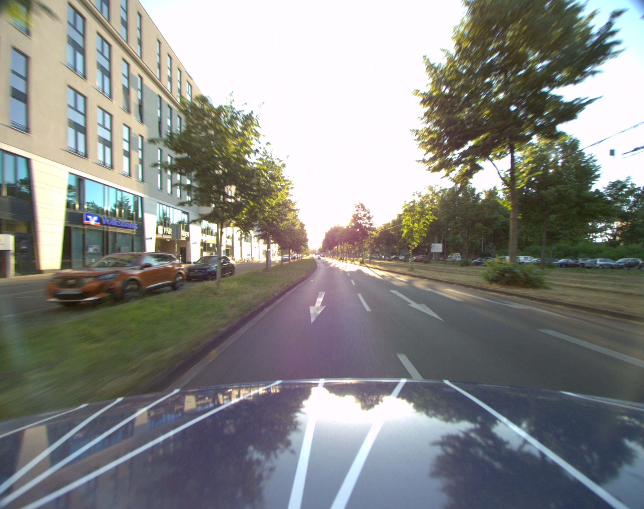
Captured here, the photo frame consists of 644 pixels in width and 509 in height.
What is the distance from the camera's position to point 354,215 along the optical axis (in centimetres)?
3964

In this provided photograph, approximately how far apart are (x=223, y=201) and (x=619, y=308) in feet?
39.2

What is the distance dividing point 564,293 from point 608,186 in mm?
15688

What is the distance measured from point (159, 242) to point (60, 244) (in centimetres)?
1328

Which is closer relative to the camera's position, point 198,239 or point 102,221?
point 102,221

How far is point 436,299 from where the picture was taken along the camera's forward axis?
8850mm

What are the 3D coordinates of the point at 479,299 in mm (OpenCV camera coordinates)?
(5765, 1634, 8779)

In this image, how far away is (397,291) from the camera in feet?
35.1

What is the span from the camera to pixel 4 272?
12.6 meters

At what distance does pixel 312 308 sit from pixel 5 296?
36.6ft

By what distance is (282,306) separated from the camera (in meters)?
8.05

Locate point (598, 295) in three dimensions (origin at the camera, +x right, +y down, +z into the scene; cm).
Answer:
(1053, 158, 913)

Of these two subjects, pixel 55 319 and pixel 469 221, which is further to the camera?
pixel 469 221

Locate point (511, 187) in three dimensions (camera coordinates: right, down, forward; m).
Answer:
(7.80, -2.73, 9.94)

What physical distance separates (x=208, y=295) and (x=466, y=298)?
9.24 m

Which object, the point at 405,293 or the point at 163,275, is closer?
the point at 163,275

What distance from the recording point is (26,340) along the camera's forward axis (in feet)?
12.8

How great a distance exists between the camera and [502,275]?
962 cm

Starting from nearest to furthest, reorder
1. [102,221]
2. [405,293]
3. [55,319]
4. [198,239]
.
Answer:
[55,319] < [405,293] < [102,221] < [198,239]

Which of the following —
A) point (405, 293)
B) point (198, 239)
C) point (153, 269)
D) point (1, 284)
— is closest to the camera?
point (153, 269)

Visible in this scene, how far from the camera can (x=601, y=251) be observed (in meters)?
46.7

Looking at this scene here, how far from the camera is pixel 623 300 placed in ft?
26.3

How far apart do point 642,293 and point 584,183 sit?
12758 mm
